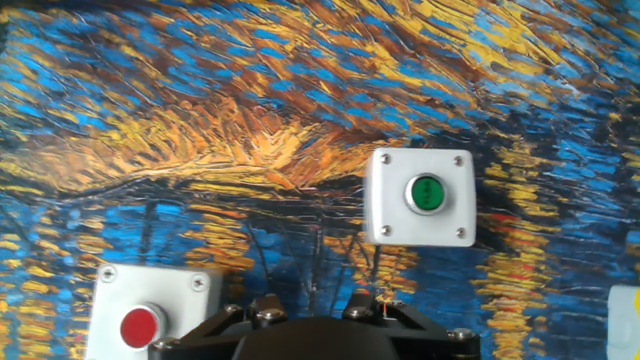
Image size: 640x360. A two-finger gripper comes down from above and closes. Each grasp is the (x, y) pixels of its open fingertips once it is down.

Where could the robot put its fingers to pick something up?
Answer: [[358, 198], [477, 199]]

